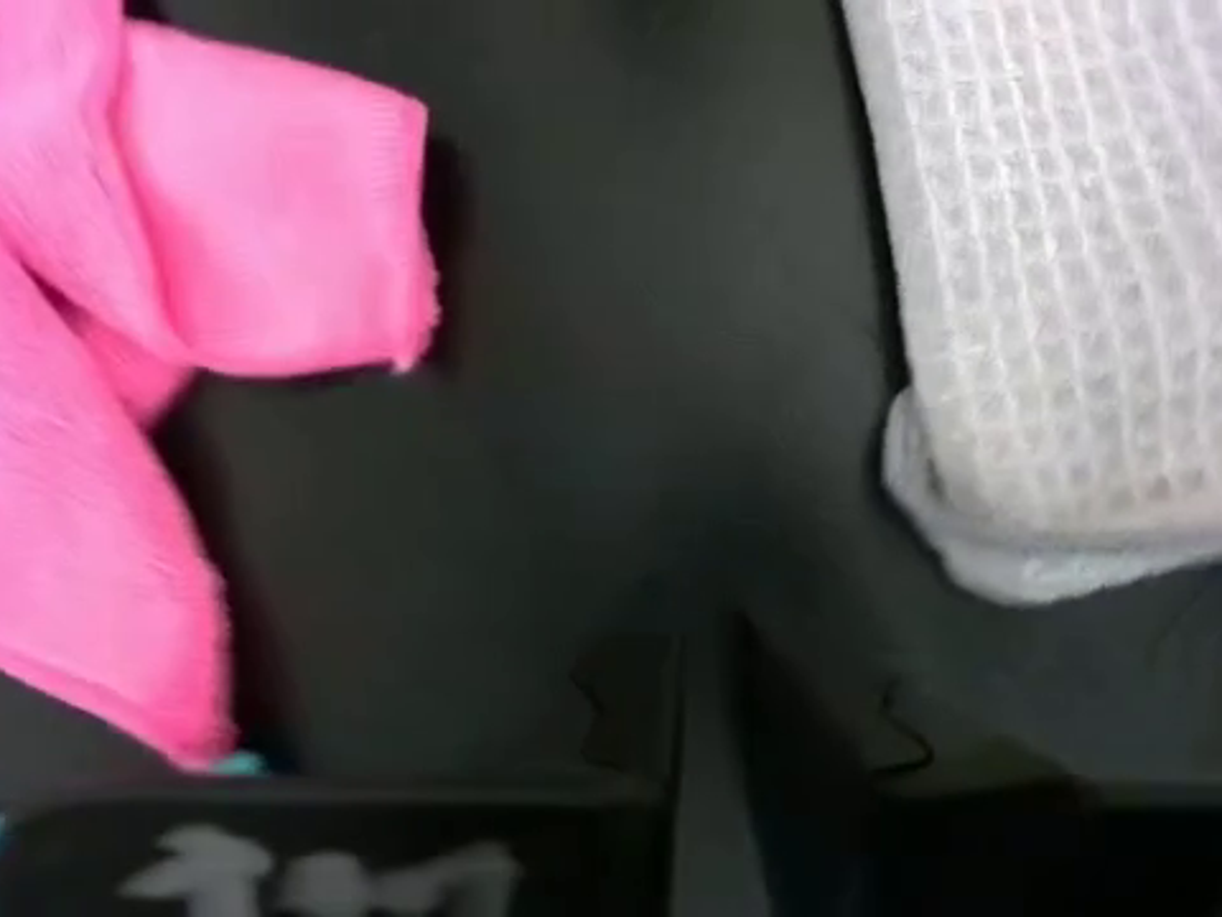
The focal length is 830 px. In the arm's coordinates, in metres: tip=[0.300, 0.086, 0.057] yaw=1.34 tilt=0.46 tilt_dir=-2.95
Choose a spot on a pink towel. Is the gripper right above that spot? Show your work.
Pink towel: at (34, 334)
Going straight down, the gripper lands at: (729, 569)
Error right in the picture ~ -0.146 m
Error up in the picture ~ 0.050 m
Picture right, in the arm's axes = (cos(yaw), sin(yaw)) = (cos(1.34), sin(1.34)) = (0.229, 0.973)
Picture up, in the arm's axes = (-sin(yaw), cos(yaw)) = (-0.973, 0.229)
Move = error right * picture right + error up * picture up = -0.146 * (0.229, 0.973) + 0.050 * (-0.973, 0.229) = (-0.082, -0.131) m
New position = tip + move = (0.300, 0.086) + (-0.082, -0.131) = (0.218, -0.045) m
Distance to move = sqrt((-0.082)**2 + (-0.131)**2) = 0.155 m
Lined up (within 0.02 m)? 0.155 >= 0.02, so no
